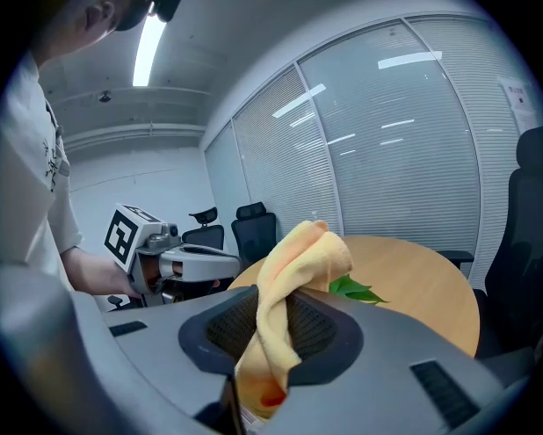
<question>So how far away from us is pixel (278, 239) in this picture? Report lengths in meters. Digits only.</question>
<answer>1.54</answer>
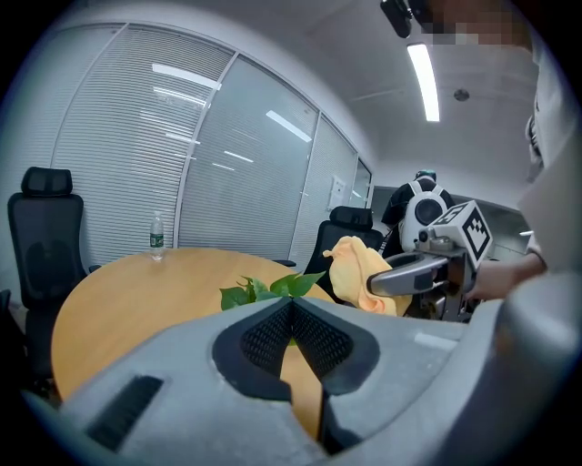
<question>So how far away from us is pixel (255, 288) in this picture? Report lengths in meters. Digits only.</question>
<answer>0.24</answer>
